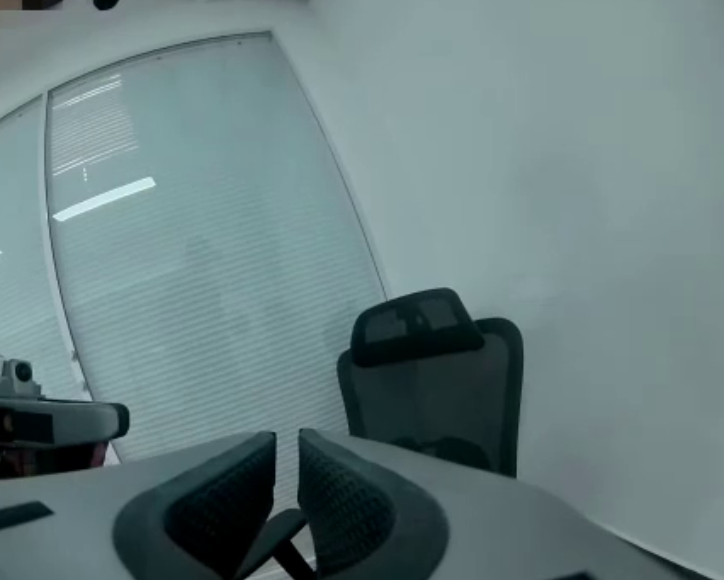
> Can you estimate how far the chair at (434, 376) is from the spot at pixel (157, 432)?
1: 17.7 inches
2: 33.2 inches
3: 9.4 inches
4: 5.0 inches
2
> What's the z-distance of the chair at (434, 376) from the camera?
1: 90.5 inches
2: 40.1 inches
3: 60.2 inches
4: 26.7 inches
4
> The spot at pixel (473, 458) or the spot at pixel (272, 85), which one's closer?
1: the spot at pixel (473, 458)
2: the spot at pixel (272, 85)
1
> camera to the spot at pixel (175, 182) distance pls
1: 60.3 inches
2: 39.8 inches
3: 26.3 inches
3
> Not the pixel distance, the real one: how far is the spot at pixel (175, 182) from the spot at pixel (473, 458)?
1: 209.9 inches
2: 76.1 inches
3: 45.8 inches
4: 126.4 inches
3
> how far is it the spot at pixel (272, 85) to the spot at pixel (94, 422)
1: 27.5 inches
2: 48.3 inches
2
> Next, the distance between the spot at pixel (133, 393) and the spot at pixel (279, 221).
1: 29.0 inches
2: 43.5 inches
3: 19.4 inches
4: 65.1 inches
1
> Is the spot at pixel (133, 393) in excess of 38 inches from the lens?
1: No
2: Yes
1
